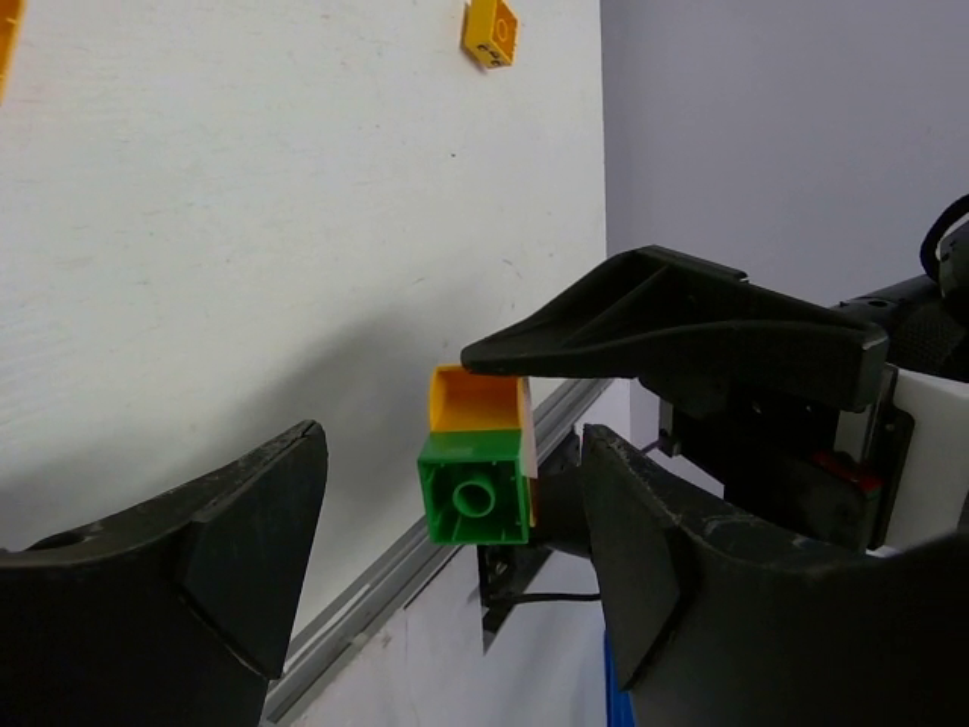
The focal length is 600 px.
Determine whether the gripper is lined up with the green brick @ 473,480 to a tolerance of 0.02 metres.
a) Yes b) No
b
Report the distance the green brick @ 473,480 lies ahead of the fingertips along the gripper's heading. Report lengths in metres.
0.006 metres.
